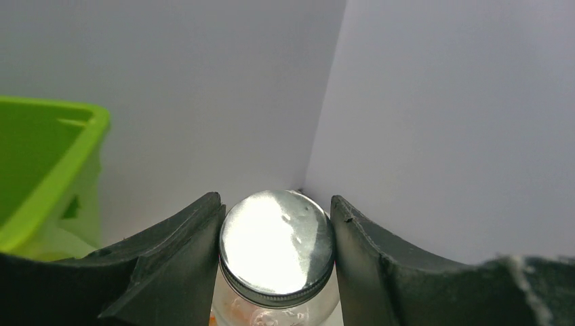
the silver lid near (276, 244) depth from viewpoint: 12.6 cm.
the surface at (397, 244) distance to camera: 8.4 cm.
the surface at (38, 149) or the surface at (317, 26) farther away: The surface at (317, 26).
distance from camera to the surface at (235, 14): 58.5 cm.
spatial distance the surface at (235, 14) to the silver lid near (276, 244): 57.8 cm.
the surface at (470, 170) depth (from camera): 68.1 cm.
closest between the surface at (17, 49) and the surface at (449, 191): The surface at (17, 49).
the surface at (449, 191) to the surface at (397, 244) dist: 74.0 cm.
